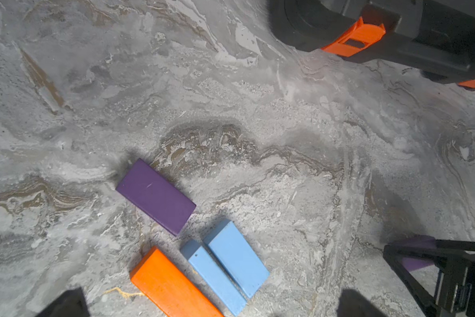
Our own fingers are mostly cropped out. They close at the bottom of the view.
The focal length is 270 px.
Check: the orange block at (157, 276) lies to the left of the end effector?
[A] No
[B] Yes
Answer:
[B] Yes
Operator question: is the purple block at (149, 191) to the gripper's left in this view?
[A] Yes
[B] No
Answer:
[A] Yes
Still short of the purple block at (149, 191) after the jaws advance 6 centimetres straight ahead?
[A] No
[B] Yes
Answer:
[B] Yes
How far in the gripper's pointing direction does the orange block at (157, 276) lie beyond the fingertips?
[A] 8.2 centimetres
[B] 5.5 centimetres
Answer:
[A] 8.2 centimetres
